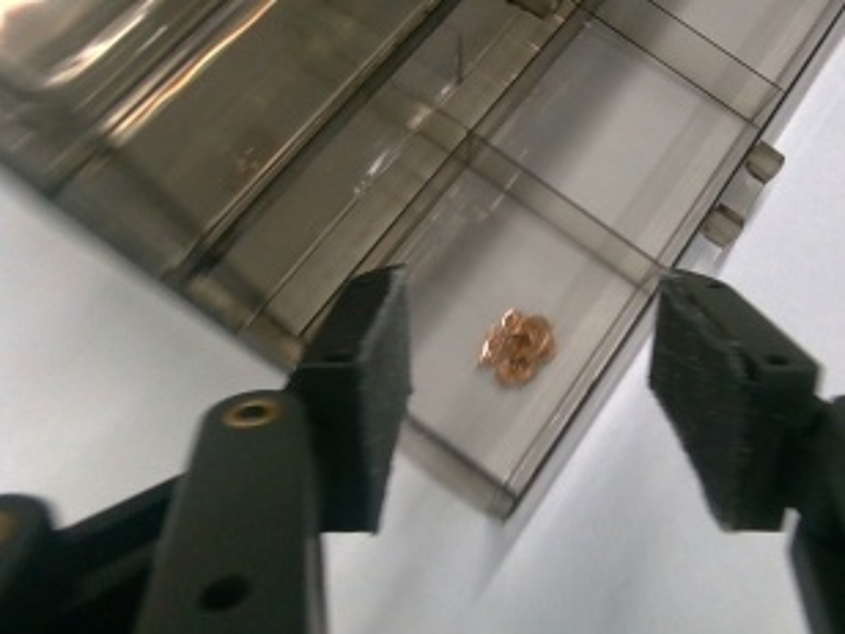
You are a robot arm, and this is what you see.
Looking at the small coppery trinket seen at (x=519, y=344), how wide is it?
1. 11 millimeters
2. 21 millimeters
2
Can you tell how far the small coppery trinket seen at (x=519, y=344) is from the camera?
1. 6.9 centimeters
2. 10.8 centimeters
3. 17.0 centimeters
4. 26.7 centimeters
3
